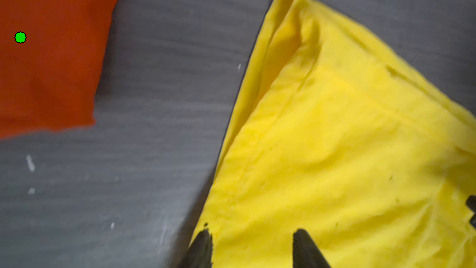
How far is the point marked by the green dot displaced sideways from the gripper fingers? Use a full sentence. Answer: The lateral offset of the point marked by the green dot from the gripper fingertips is 107 millimetres to the left.
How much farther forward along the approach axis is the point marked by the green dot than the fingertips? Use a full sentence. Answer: For the fingertips to be even with the point marked by the green dot, the arm must advance 47 millimetres.
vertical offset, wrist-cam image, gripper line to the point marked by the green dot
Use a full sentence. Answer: In the end effector frame, the vertical misalignment between the approach axis and the point marked by the green dot is 76 millimetres up.
